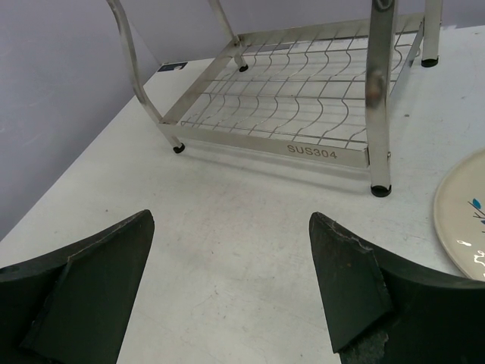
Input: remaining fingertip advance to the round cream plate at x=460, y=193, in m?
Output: Approx. 0.115 meters.
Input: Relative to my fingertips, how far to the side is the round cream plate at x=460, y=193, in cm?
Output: 24.1 centimeters right.
